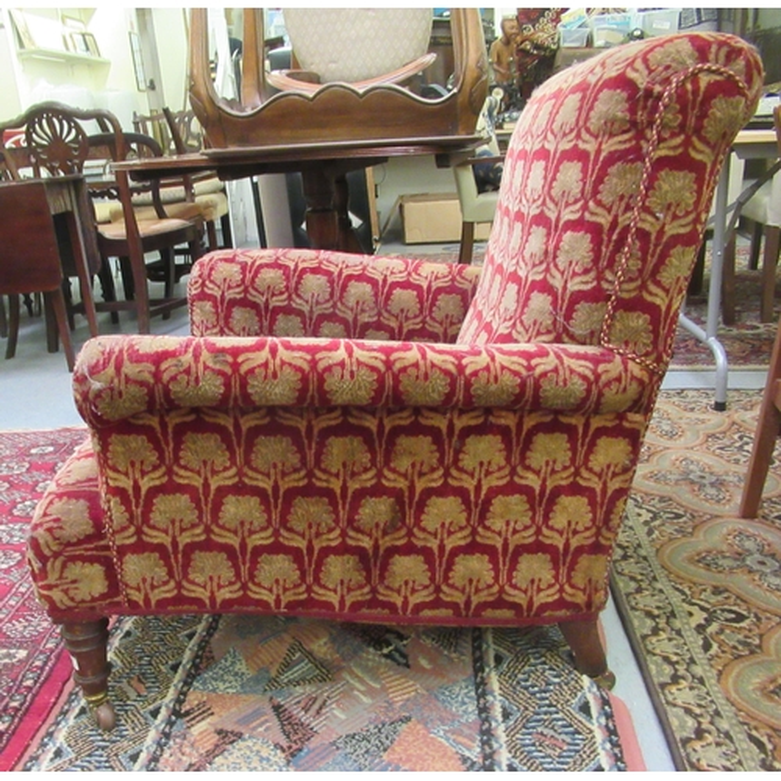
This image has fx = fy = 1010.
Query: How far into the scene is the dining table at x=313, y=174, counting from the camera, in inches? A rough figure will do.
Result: 82 in
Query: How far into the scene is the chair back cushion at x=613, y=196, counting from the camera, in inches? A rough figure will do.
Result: 51 in
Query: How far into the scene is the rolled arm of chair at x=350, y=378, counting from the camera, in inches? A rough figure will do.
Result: 51 in
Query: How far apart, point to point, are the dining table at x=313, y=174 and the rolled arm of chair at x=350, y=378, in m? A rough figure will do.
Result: 0.91 m
